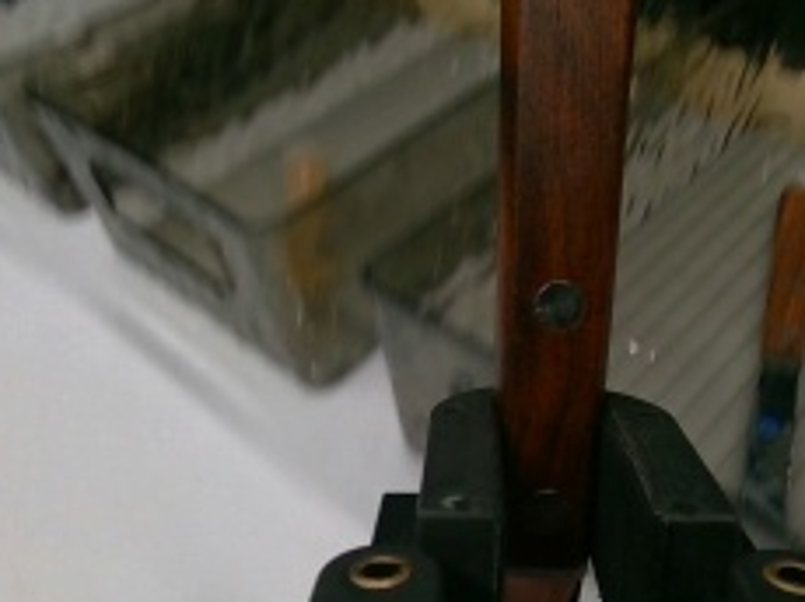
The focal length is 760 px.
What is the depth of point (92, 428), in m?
0.28
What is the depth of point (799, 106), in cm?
34.8
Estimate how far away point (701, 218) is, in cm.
32.4
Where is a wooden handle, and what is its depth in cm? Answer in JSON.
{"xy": [565, 12], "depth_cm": 7.4}
